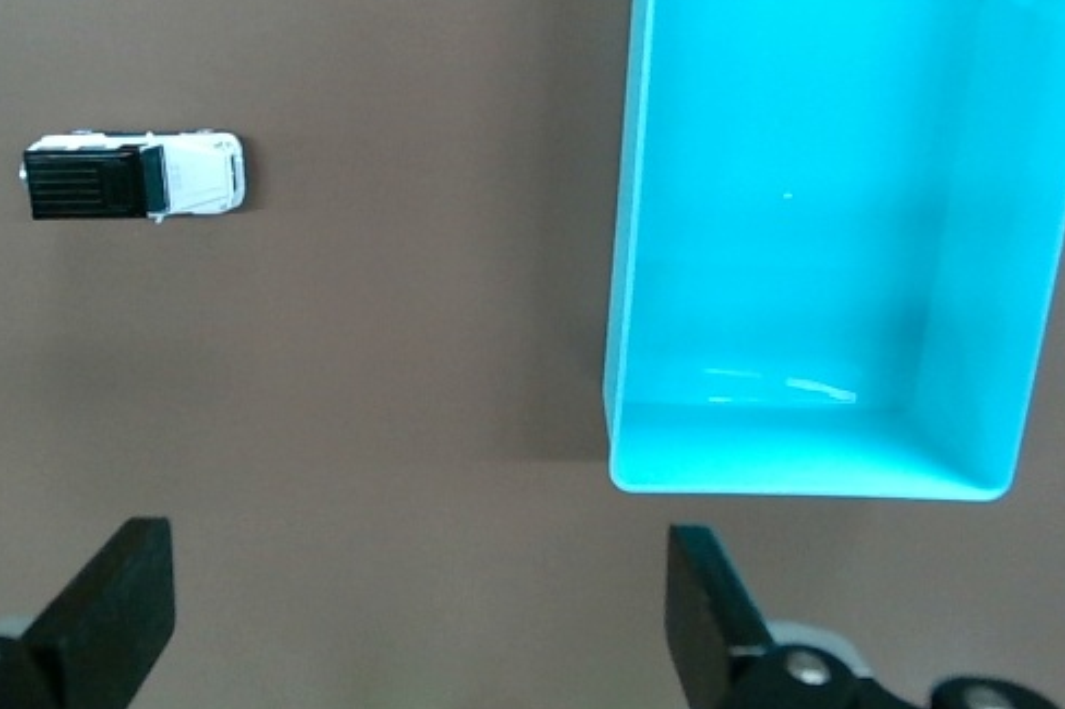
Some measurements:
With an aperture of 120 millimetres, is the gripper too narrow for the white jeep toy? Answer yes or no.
No
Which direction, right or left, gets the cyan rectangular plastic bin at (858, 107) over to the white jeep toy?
Left
